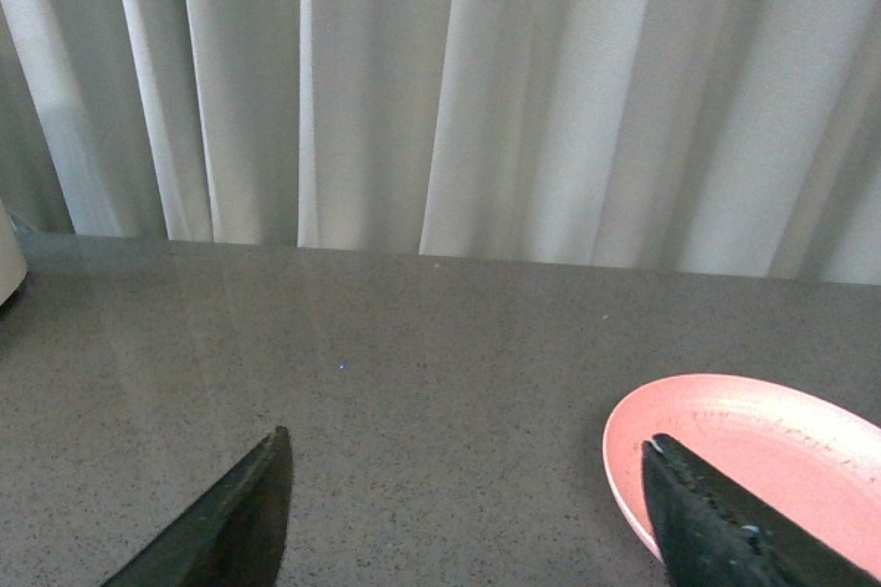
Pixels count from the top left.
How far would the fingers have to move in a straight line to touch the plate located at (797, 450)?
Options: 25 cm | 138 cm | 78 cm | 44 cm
44 cm

